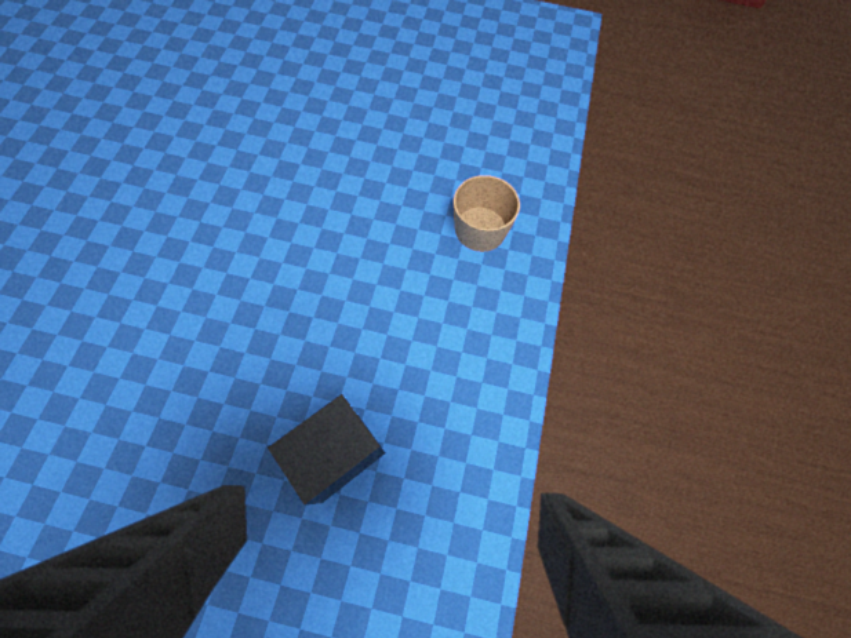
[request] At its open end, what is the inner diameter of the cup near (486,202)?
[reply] 61 mm
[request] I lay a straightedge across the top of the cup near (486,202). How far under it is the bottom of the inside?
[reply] 44 mm
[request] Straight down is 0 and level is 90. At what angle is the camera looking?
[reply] 22°
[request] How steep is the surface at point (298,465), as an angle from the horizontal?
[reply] 0°
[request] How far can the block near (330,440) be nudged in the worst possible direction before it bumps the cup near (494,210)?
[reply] 198 mm
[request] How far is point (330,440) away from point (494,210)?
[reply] 295 mm
